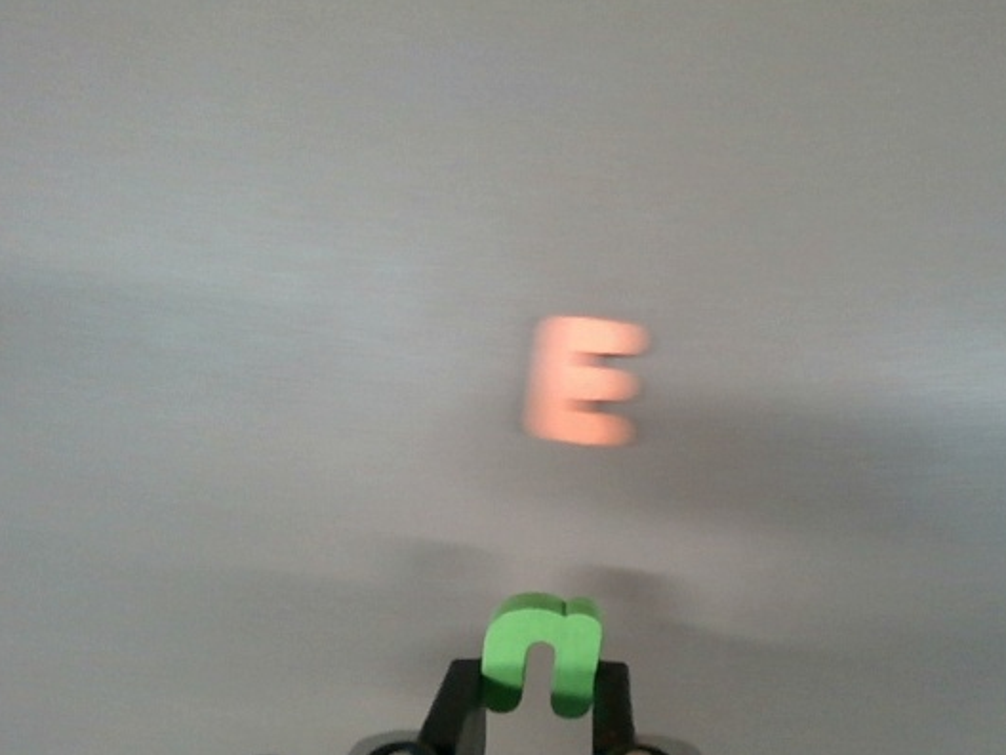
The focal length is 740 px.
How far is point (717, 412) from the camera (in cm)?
19.8
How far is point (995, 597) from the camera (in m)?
0.201
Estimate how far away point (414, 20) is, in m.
0.189
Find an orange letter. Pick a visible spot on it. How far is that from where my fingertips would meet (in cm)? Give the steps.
Where the fingertips would meet: at (537, 726), depth ≈ 16.4 cm
Orange letter: at (570, 382), depth ≈ 19.5 cm
Forward = object depth - fingertip depth = 19.5 - 16.4 = 3.1 cm
Right of the fingertips ≈ 0.7 cm
Down from the fingertips ≈ -7.9 cm
Distance = √(forward² + right² + down²) = √(3.1² + 0.7² + (-7.9)²) = 8.5 cm
